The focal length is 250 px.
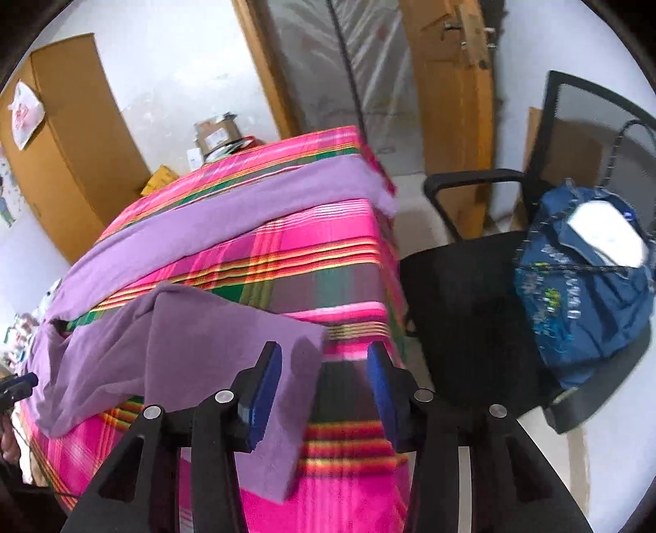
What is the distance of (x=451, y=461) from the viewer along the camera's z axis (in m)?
0.046

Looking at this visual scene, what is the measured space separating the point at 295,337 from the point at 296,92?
159.4 cm

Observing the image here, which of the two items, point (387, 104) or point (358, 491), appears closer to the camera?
point (358, 491)

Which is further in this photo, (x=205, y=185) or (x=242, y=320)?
(x=205, y=185)

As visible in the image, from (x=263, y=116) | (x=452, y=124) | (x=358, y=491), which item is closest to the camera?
(x=358, y=491)

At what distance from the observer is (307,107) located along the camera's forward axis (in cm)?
129.4

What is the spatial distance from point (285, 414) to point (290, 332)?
0.051 metres

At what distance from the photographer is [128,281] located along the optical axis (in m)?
0.264

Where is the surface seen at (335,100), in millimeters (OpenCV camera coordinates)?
(53, -1118, 1273)

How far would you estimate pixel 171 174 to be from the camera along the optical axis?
1300 millimetres

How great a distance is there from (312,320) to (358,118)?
5.305ft

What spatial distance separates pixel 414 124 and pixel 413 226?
2.513 feet

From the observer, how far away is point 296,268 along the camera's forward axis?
196 millimetres

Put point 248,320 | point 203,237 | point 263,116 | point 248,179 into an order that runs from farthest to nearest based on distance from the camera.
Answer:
point 263,116 > point 248,179 > point 203,237 > point 248,320

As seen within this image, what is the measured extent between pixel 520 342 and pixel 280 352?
1.523 ft

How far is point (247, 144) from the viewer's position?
3.719 ft

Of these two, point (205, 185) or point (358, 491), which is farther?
point (205, 185)

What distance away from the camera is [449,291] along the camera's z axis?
0.498m

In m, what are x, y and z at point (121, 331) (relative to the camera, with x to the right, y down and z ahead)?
(-0.201, 0.049, 0.184)

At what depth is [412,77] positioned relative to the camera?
3.700ft

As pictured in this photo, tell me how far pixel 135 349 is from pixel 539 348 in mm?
592

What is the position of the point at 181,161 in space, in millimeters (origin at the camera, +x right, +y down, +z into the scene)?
(-905, -747, 1263)

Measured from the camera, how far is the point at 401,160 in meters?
1.573
